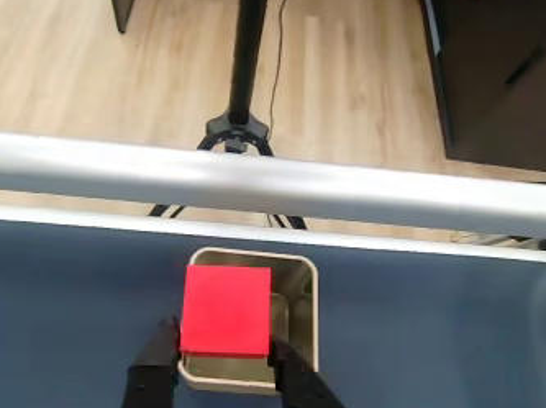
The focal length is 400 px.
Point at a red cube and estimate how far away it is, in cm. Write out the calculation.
Pixel: (225, 310)
Endpoints: (224, 358), (228, 266)
Size in the image = sqrt((228 - 224)**2 + (358 - 266)**2) = 92 px
Physical size ~ 3.4 cm
Depth = focal length * physical size / size in the image = 400 * 3.4 / 92 = 14.8 cm
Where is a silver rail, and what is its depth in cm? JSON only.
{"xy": [218, 172], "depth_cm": 24.3}
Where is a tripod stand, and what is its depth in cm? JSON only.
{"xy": [248, 46], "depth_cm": 43.7}
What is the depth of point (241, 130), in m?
0.536
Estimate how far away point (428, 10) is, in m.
1.448
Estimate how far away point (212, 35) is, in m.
1.378
